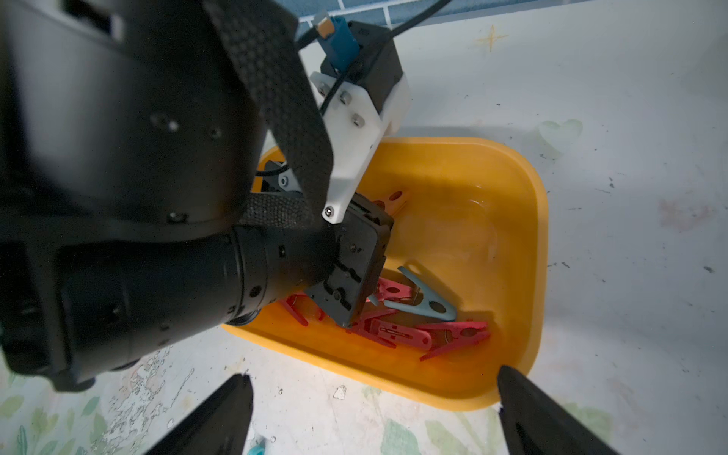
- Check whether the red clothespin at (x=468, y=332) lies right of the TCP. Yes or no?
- Yes
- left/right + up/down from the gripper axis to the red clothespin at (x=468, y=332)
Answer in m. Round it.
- Right by 0.08 m and down by 0.06 m
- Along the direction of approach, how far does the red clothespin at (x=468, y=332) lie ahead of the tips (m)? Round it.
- Approx. 0.08 m
